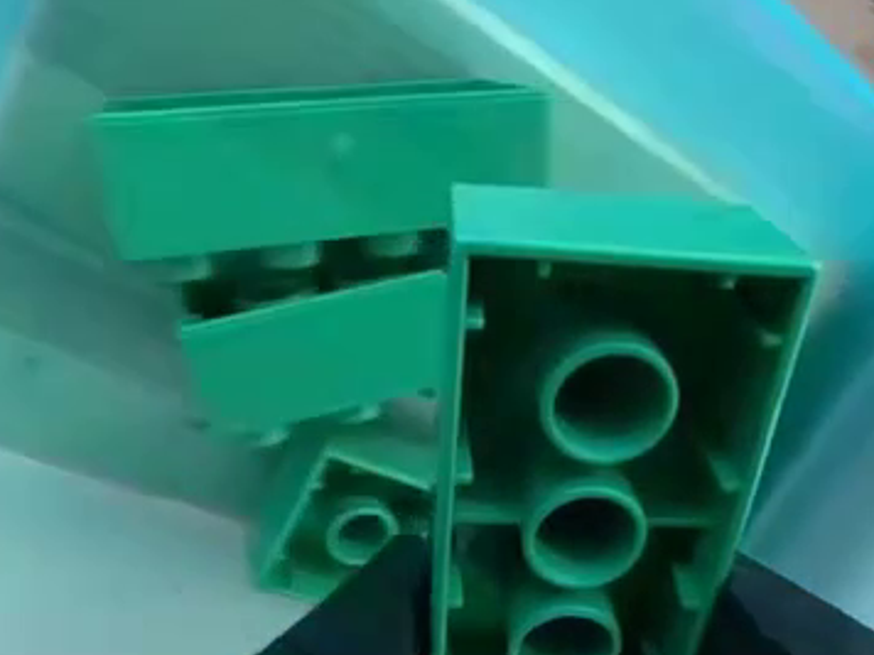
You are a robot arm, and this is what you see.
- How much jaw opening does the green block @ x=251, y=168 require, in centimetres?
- approximately 2.2 cm
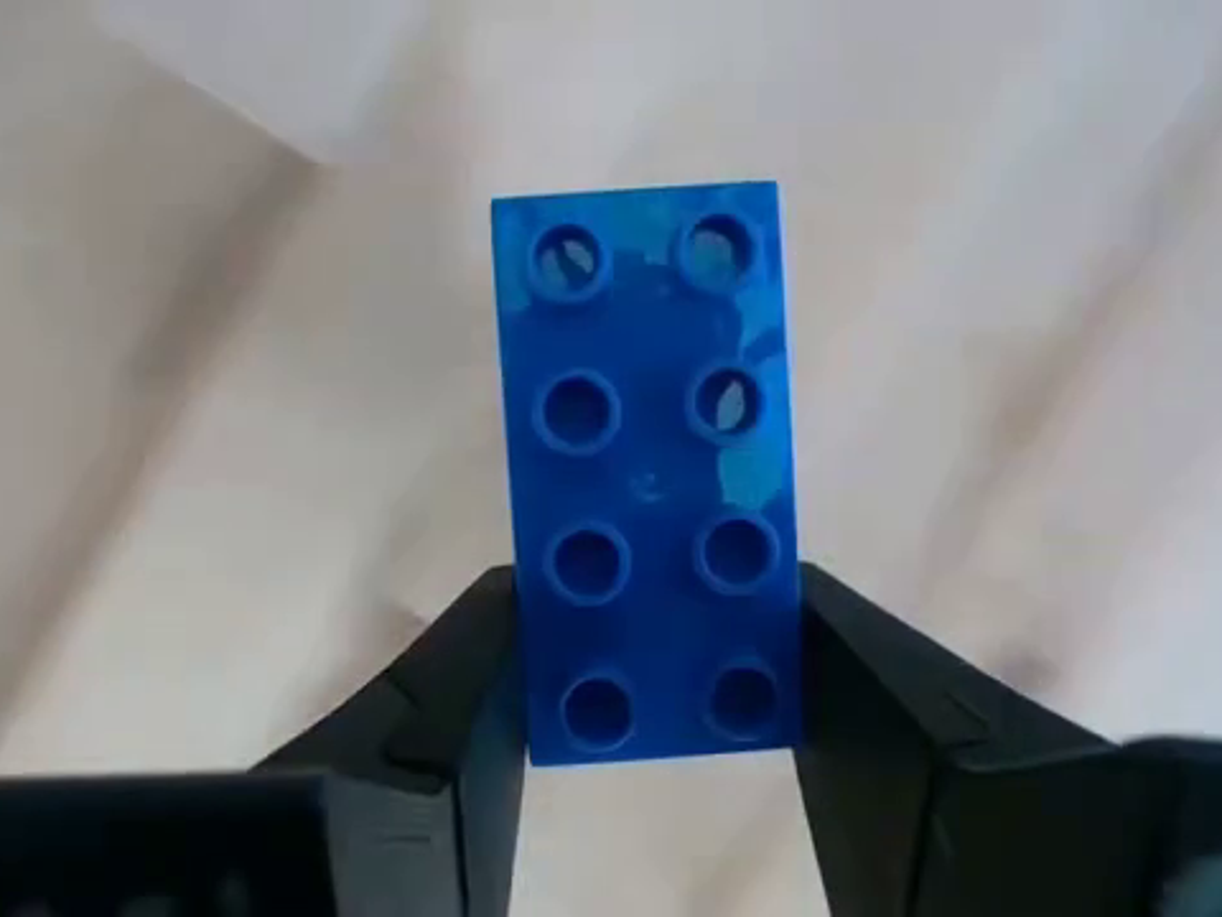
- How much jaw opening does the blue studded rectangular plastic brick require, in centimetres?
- approximately 3.0 cm
